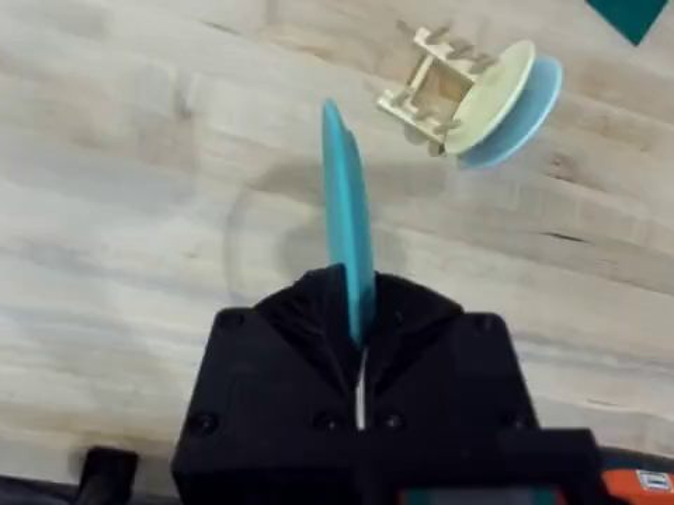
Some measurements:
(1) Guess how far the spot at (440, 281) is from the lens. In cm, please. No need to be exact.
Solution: approximately 53 cm
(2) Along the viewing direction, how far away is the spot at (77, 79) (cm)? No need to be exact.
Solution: approximately 46 cm
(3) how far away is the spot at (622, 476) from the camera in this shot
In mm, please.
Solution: approximately 551 mm
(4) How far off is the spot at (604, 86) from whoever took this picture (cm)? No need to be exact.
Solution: approximately 53 cm
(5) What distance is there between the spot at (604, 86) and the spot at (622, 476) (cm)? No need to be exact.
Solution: approximately 42 cm
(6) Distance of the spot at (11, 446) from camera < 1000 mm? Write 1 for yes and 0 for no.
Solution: 1
